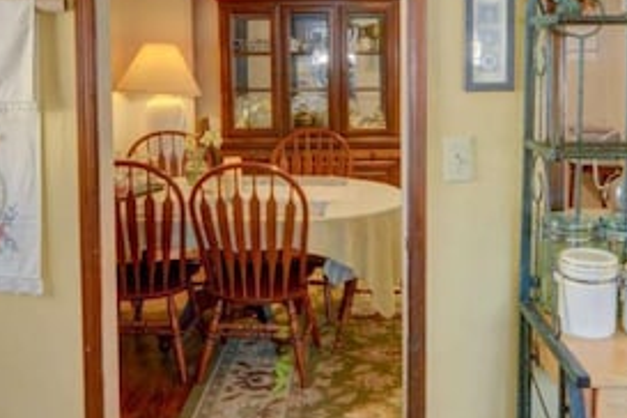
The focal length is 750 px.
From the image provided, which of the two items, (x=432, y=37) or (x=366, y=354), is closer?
(x=432, y=37)

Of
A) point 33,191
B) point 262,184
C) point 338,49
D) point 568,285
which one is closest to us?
point 568,285

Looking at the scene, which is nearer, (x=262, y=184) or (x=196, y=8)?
(x=262, y=184)

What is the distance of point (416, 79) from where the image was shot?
6.06 feet

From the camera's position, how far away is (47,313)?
1.99m

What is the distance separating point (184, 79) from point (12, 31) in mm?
2866

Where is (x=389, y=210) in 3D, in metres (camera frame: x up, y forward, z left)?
(0.00, 3.28, -0.33)

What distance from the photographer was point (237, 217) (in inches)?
118

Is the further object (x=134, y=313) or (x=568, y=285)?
(x=134, y=313)

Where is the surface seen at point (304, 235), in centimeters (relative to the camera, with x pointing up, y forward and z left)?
(-10, 303, 3)

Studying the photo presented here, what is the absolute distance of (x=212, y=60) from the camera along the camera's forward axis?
16.3ft

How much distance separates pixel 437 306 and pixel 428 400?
0.25 metres

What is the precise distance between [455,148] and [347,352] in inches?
73.3

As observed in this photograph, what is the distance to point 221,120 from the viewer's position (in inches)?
191

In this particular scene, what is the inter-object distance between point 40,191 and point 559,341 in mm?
1286

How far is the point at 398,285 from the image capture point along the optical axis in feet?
12.1

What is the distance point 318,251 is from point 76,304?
1.32m

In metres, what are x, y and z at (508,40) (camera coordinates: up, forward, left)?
(0.42, 1.82, -0.49)

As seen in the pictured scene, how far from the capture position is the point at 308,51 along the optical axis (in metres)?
4.71

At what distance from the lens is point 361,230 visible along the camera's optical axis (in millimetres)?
3188

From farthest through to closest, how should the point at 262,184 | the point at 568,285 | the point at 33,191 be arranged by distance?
the point at 262,184 → the point at 33,191 → the point at 568,285

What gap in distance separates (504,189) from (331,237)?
1.31 meters

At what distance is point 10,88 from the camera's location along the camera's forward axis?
1.84 metres
